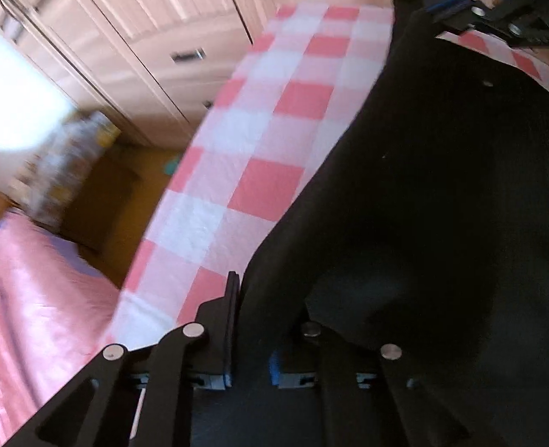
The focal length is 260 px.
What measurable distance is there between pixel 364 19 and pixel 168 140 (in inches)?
41.16

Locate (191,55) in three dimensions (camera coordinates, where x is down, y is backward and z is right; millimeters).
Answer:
(-439, -558, -208)

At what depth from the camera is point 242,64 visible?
1.003 ft

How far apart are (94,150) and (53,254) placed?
533 mm

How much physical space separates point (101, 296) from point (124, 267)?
60.0 cm

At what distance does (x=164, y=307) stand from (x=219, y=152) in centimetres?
16.1

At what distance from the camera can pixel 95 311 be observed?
419 millimetres

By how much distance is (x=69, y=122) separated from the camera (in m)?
0.915

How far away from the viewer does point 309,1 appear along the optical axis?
0.344 metres

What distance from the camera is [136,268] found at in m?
0.234

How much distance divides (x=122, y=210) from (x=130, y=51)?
2.651ft

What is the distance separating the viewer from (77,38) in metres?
0.517

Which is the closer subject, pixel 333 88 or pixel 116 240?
pixel 333 88

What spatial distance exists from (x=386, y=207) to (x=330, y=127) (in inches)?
3.81

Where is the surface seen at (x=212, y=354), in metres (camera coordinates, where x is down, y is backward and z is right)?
(0.040, -0.071, -0.018)

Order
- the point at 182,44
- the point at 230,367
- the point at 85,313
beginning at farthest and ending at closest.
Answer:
1. the point at 182,44
2. the point at 85,313
3. the point at 230,367

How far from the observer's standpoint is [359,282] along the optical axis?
18.4 centimetres

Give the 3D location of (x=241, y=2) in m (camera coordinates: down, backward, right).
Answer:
(-0.434, -0.379, -0.055)

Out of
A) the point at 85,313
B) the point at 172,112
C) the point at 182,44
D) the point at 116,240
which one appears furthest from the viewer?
the point at 116,240

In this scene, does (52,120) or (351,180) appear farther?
(52,120)

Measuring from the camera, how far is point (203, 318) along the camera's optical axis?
8.8 cm

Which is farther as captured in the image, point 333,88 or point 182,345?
point 333,88

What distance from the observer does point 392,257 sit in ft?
0.598
